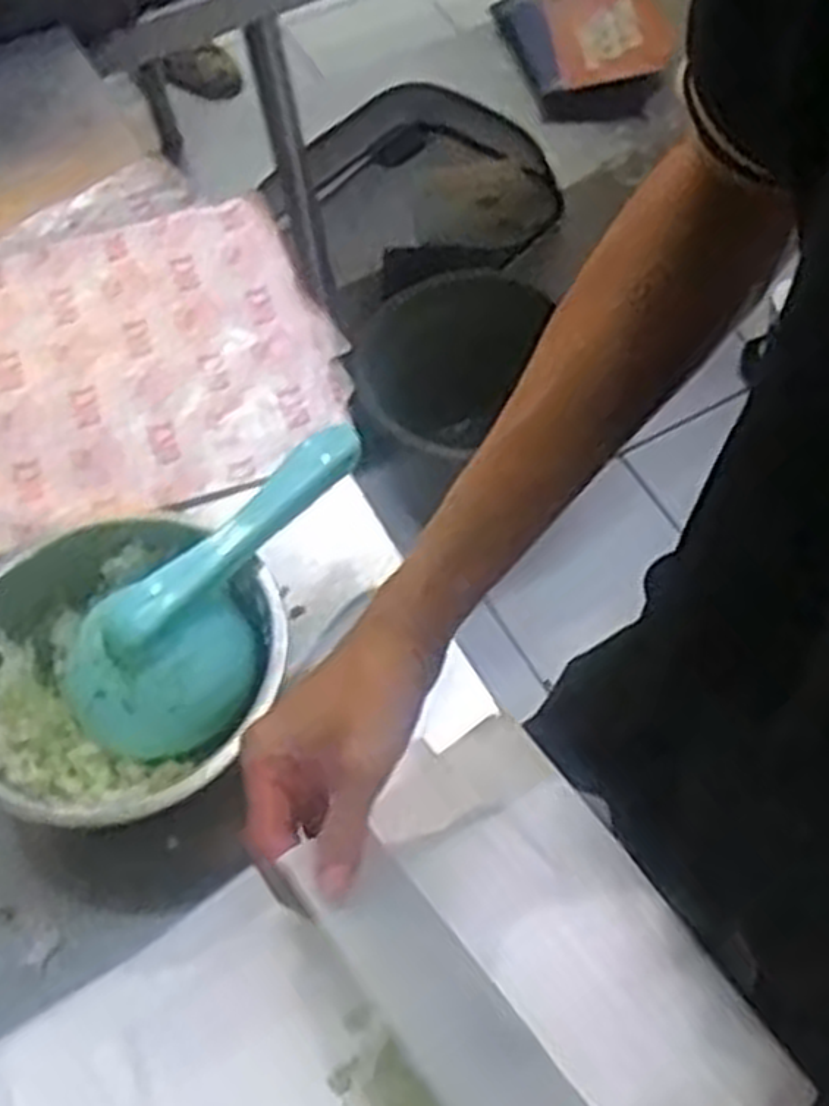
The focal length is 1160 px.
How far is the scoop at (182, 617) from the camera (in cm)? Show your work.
Edges: (61, 688), (360, 453)
Actual span ≈ 19.8 cm
Apparent span = √((360 − 61)² + (688 − 453)²) = 380 px
Depth = focal length × actual span / apparent span = 1160 × 19.8 / 380 = 60.4 cm
